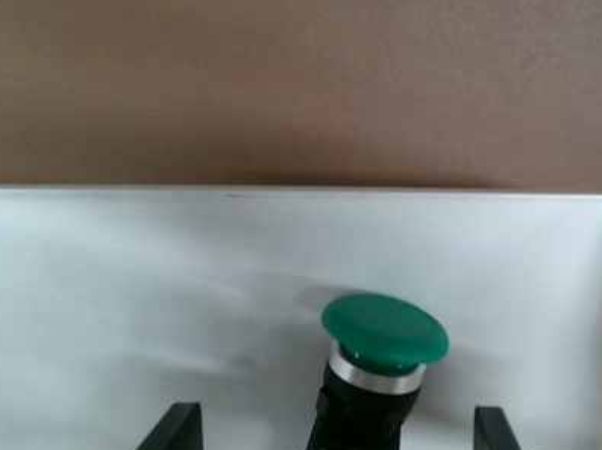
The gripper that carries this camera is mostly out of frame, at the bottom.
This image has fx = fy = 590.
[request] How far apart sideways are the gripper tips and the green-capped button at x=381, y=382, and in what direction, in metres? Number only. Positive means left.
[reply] -0.011
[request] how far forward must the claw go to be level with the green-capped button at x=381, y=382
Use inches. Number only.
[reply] 0.3
